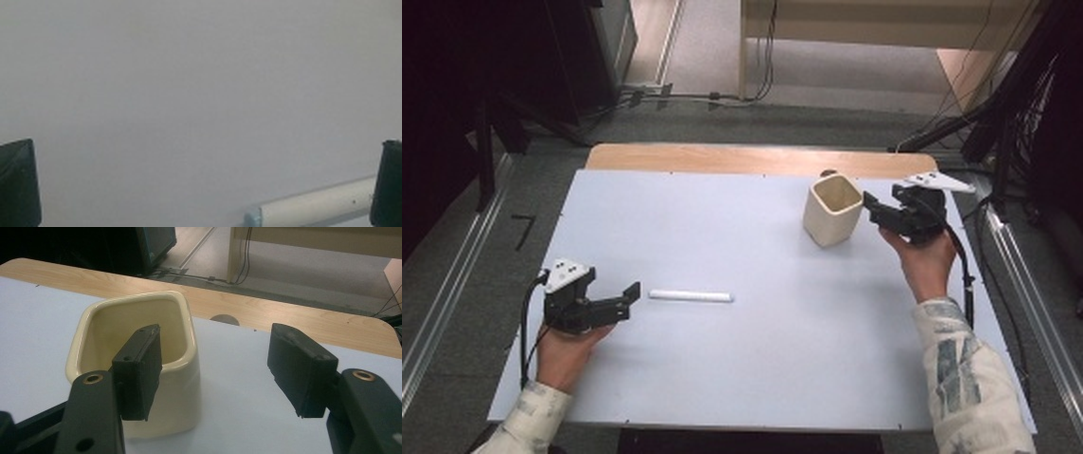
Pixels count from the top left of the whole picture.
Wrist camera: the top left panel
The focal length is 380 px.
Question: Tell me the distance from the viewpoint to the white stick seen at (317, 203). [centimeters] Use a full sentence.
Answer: The camera is separated from the white stick seen at (317, 203) by 17.0 centimeters.

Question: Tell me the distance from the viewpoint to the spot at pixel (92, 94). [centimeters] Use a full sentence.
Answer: The camera is separated from the spot at pixel (92, 94) by 20.1 centimeters.

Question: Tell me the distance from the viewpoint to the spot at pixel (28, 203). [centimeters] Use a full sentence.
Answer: The camera is separated from the spot at pixel (28, 203) by 8.4 centimeters.

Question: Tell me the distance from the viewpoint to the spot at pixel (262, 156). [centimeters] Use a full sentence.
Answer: The camera is separated from the spot at pixel (262, 156) by 19.8 centimeters.

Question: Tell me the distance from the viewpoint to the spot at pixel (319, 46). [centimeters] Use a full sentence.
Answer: The camera is separated from the spot at pixel (319, 46) by 28.6 centimeters.

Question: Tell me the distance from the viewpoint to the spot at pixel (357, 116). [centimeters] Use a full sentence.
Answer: The camera is separated from the spot at pixel (357, 116) by 23.9 centimeters.

